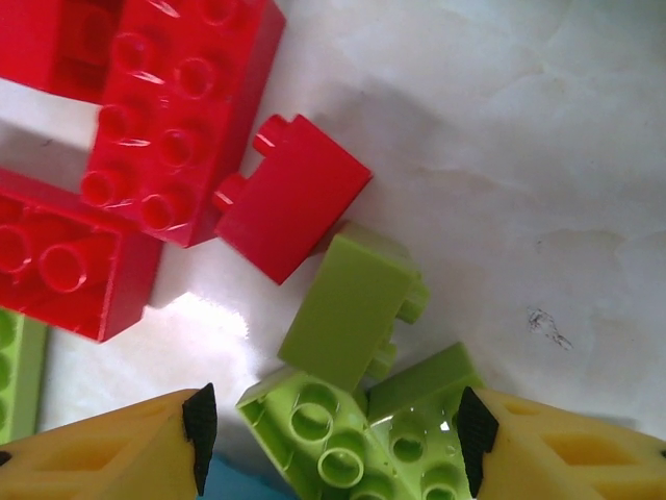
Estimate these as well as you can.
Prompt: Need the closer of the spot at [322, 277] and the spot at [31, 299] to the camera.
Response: the spot at [322, 277]

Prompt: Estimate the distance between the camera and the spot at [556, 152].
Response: 4.1 in

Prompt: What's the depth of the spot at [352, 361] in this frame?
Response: 3.5 in

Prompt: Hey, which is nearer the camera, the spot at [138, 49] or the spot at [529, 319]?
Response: the spot at [138, 49]

